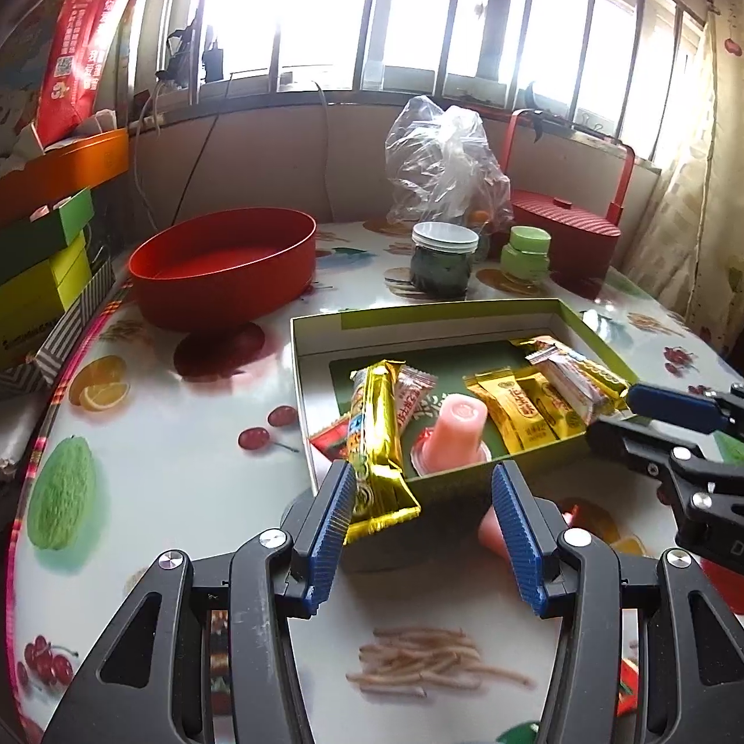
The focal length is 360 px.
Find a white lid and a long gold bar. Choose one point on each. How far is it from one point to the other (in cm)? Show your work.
White lid: at (446, 235), depth ≈ 35.2 cm
Long gold bar: at (374, 442), depth ≈ 15.1 cm
Offset in the image plane ≈ 18.3 cm
Depth offset = 35.2 − 15.1 = 20.1 cm
Distance = √(offset in the image plane² + depth offset²) = √(18.3² + 20.1²) = 27.2 cm
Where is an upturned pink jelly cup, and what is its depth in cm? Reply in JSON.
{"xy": [453, 433], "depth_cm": 18.5}
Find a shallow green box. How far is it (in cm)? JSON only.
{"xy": [424, 326], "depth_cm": 29.2}
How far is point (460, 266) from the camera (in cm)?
36.4
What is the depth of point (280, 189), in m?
0.508
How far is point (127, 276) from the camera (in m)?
0.357
